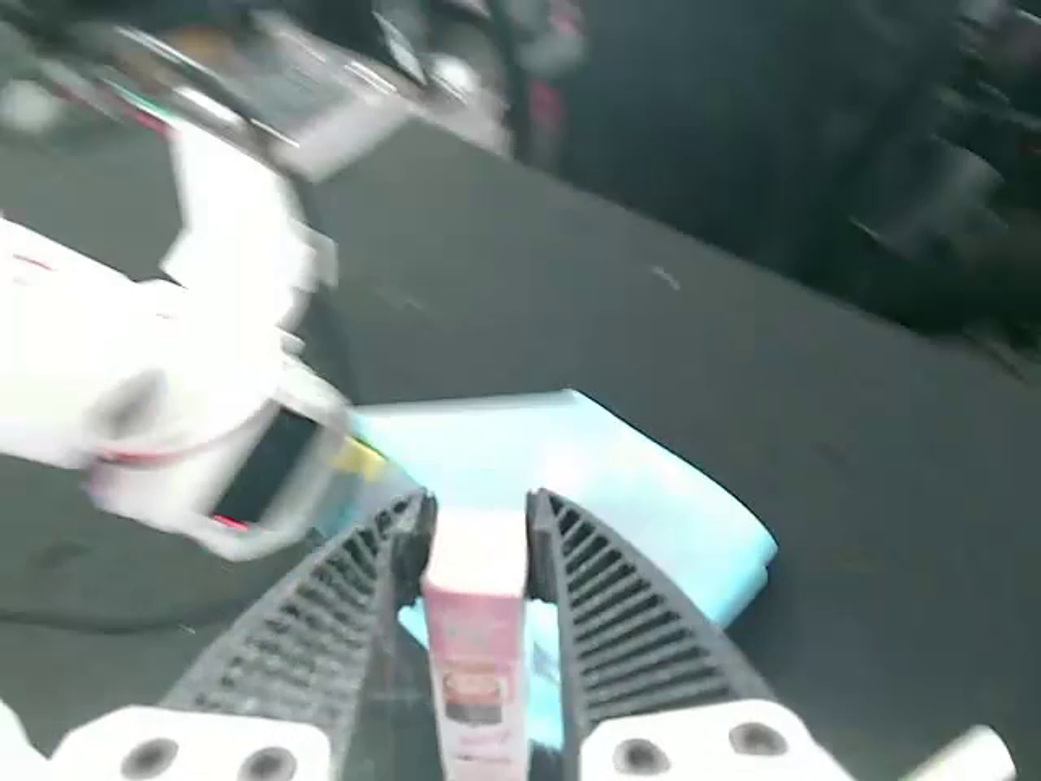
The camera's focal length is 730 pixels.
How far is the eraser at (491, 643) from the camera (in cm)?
12.7
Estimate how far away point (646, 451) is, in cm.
38.7
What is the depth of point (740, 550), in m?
0.349
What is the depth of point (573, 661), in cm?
8.9
